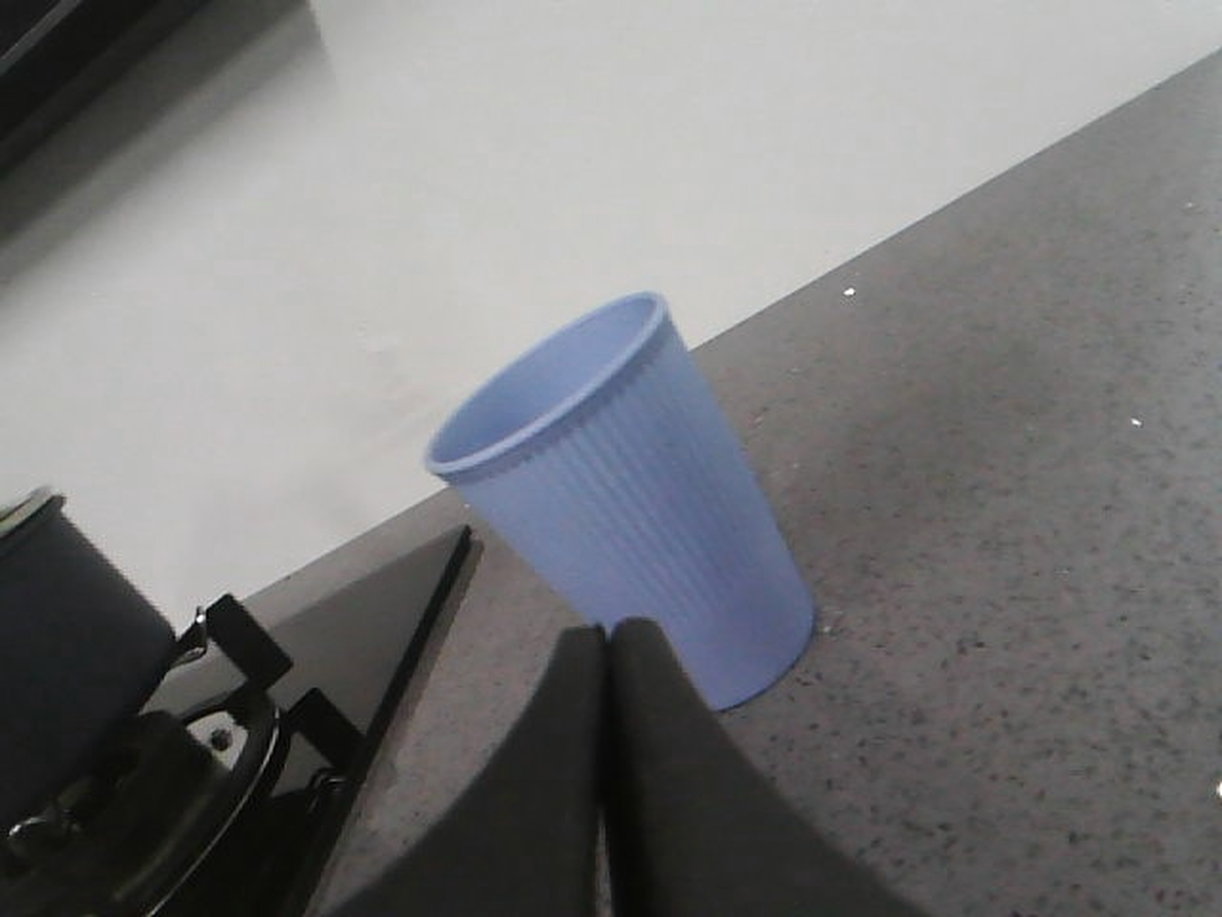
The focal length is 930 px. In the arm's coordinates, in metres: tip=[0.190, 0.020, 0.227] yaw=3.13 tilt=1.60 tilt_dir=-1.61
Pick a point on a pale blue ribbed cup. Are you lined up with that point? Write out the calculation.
Pale blue ribbed cup: at (596, 449)
Spot straight below the gripper: below the picture
Error right in the picture ~ -0.008 m
Error up in the picture ~ 0.115 m
Picture right, in the arm's axes = (cos(yaw), sin(yaw)) = (cos(3.13), sin(3.13)) = (-1.000, 0.012)
Picture up, in the arm's axes = (-sin(yaw), cos(yaw)) = (-0.012, -1.000)
Move = error right * picture right + error up * picture up = -0.008 * (-1.000, 0.012) + 0.115 * (-0.012, -1.000) = (0.007, -0.115) m
Goal = tip + move = (0.190, 0.020) + (0.007, -0.115) = (0.197, -0.095) m
Length of the move = sqrt(0.007**2 + (-0.115)**2) = 0.115 m
Lined up (within 0.02 m)? 0.115 >= 0.02, so no
